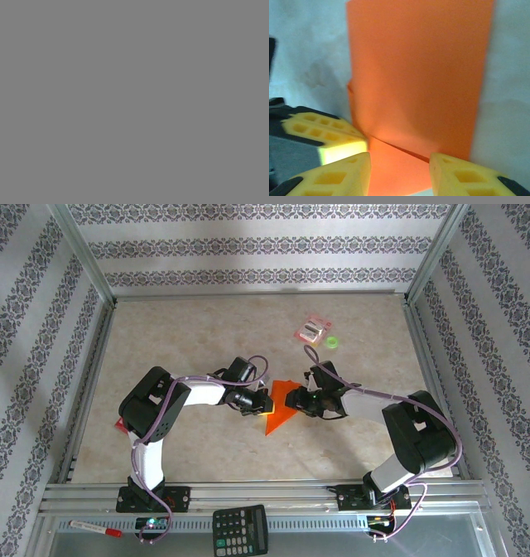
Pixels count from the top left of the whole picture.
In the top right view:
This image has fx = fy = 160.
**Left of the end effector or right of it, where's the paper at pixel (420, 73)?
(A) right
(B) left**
(A) right

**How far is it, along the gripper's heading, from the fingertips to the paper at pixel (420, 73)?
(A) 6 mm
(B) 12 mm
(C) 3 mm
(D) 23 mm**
(D) 23 mm

